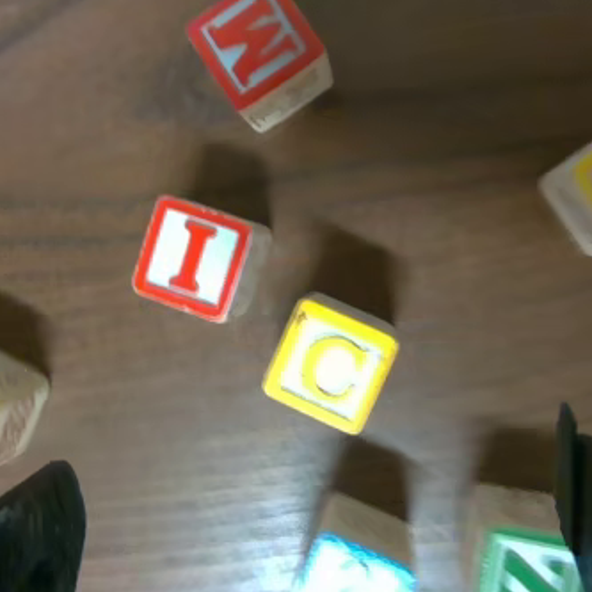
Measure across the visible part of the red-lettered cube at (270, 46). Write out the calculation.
Real size ≈ 2.9 cm
Endpoints: (219, 81), (306, 23)
Size in pixels = √((306 − 219)² + (81 − 23)²) = 105 px
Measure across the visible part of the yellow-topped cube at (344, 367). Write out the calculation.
Real size ≈ 3.1 cm
Endpoints: (280, 339), (383, 385)
Size in pixels = √((383 − 280)² + (385 − 339)²) = 113 px
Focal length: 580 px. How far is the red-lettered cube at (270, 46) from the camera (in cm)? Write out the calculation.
Distance from the camera = focal length × real size / size in pixels = 580 × 2.9 / 105 = 16.0 cm
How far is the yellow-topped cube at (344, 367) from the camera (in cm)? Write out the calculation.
Distance from the camera = focal length × real size / size in pixels = 580 × 3.1 / 113 = 15.9 cm
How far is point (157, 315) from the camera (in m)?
0.200
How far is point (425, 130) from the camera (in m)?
0.186
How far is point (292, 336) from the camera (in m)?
0.164
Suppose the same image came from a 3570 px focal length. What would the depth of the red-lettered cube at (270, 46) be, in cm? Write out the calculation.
Distance from the camera = focal length × real size / size in pixels = 3570 × 2.9 / 105 = 98.6 cm
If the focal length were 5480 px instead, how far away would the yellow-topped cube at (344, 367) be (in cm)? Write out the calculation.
Distance from the camera = focal length × real size / size in pixels = 5480 × 3.1 / 113 = 150.3 cm
